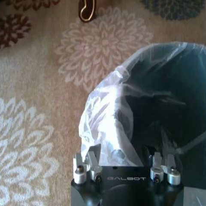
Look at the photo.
The surface at [49, 130] lies at roughly 48.5 cm from the camera.
Between the surface at [88, 35] and the surface at [25, 169], the one more in the foreground is the surface at [25, 169].
By my estimate, the surface at [166, 189] is 10.5 cm from the camera.
The camera is separated from the surface at [88, 79] by 56.3 cm.
Seen from the camera, the surface at [58, 184] lies at a depth of 40.6 cm.
Relative to the camera, the surface at [38, 157] sits at a depth of 44.8 cm.
